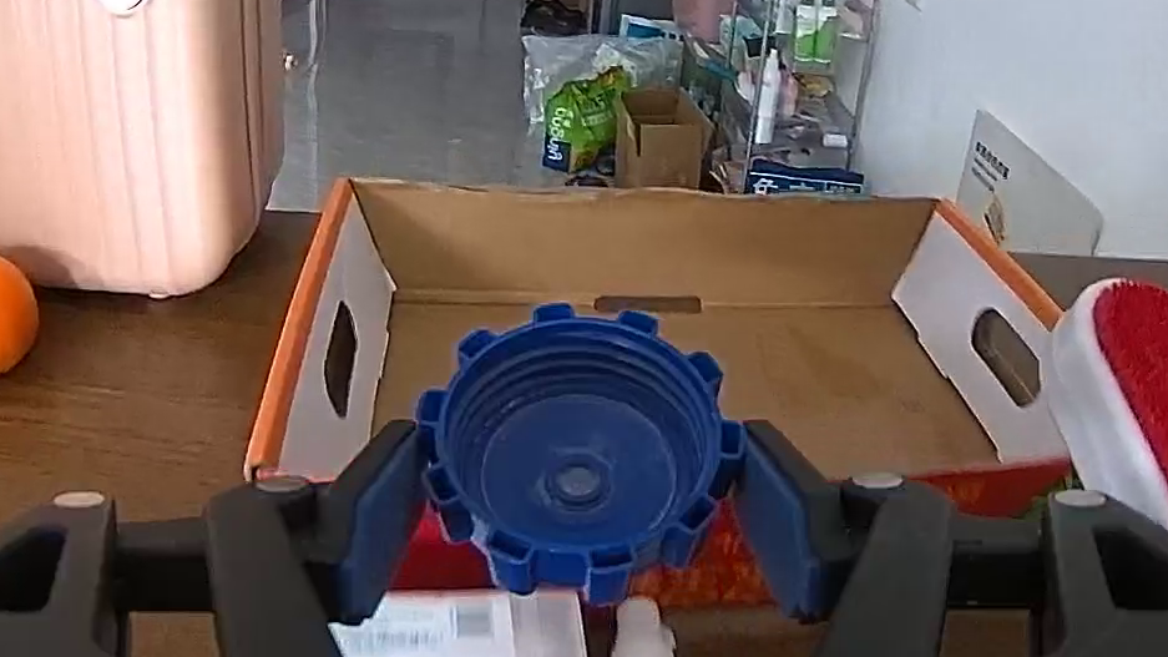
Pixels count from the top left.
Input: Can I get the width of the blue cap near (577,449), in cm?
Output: 5
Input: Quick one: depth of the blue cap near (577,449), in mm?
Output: 152
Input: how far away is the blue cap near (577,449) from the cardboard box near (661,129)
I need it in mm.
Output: 2089
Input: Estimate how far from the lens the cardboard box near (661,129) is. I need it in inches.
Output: 87
